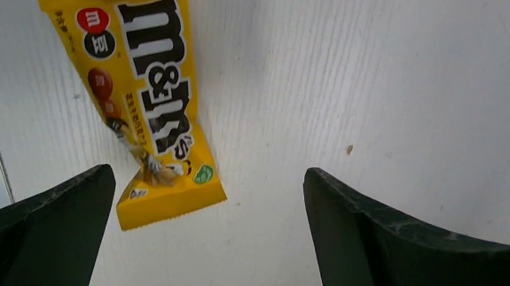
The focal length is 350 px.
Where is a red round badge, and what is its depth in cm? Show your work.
Pixel: (93, 20)
Endpoints: (77, 20), (108, 20)
Size in the image = 108 - 77 = 31 px
Physical size ≈ 1.2 cm
Depth = focal length × physical size / size in the image = 350 × 1.2 / 31 = 13.5 cm
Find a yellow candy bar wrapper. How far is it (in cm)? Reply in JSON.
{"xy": [122, 26], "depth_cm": 14.8}
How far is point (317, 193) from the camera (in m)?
0.128
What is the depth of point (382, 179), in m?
0.244
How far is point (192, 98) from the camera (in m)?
0.174
